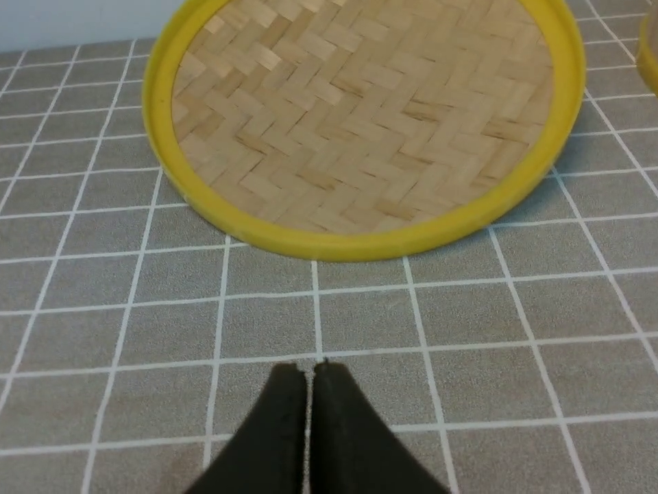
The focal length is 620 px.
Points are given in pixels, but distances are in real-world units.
How far apart, point to point, are pixel x=249, y=396 and pixel x=218, y=438? Tell me briefly.
roughly 23 mm
Tell me the distance between pixel x=37, y=443 and pixel x=94, y=226. Tell me briefly.
I'd say 136 mm.
What's the distance between pixel x=517, y=436 and pixel x=502, y=243? Tell me briefly.
roughly 109 mm
Looking at this photo, is pixel x=249, y=396 or pixel x=94, y=226 farther from where the picture was taken? Tell me briefly.
Pixel x=94, y=226 is further away.
How far away does pixel x=218, y=438 sit from the point where this was shot? Tell me briefly.
That's 253 mm.
